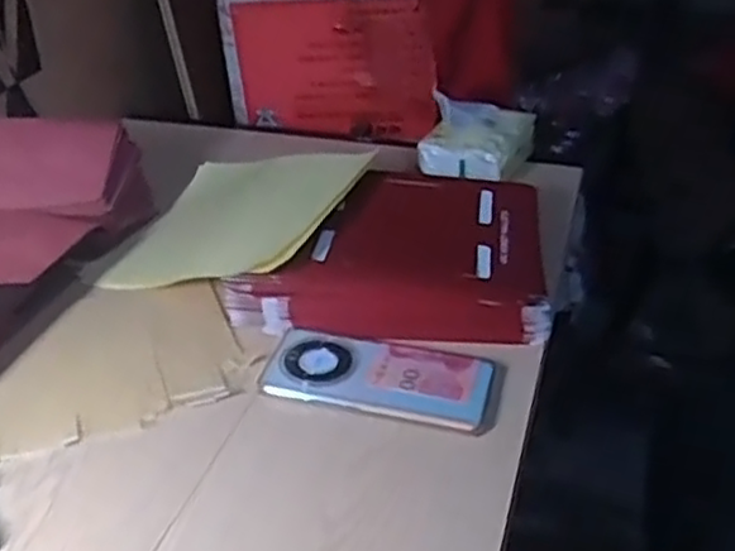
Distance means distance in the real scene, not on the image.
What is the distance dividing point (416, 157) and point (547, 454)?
71.0 cm

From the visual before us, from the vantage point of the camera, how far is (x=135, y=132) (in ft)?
3.224

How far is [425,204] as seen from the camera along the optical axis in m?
0.771

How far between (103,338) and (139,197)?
180 millimetres

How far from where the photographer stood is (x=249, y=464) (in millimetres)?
552

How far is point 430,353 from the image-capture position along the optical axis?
62.9 cm

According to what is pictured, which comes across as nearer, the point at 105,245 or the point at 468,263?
the point at 468,263

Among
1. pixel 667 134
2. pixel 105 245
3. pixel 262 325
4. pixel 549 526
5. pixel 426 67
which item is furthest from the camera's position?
pixel 667 134

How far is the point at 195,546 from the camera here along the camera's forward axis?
0.501 m

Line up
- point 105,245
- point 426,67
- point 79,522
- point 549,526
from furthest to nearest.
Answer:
point 549,526 → point 426,67 → point 105,245 → point 79,522

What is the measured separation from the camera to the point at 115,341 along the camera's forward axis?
64.4 cm

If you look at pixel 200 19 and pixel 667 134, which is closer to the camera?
pixel 200 19

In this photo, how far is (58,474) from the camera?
53.2 centimetres

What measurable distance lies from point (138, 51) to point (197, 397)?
22.34 inches

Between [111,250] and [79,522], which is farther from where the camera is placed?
[111,250]

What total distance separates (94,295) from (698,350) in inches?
45.34

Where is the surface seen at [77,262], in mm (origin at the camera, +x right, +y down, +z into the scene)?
(-261, -12, 750)

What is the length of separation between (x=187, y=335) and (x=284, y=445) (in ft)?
0.455

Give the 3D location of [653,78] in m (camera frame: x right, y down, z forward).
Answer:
(0.554, -0.381, 1.620)

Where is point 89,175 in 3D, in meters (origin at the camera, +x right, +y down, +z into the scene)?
(-0.240, -0.087, 0.716)

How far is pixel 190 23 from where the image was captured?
1020 millimetres

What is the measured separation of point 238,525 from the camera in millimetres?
515

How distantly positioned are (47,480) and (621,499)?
105.6cm
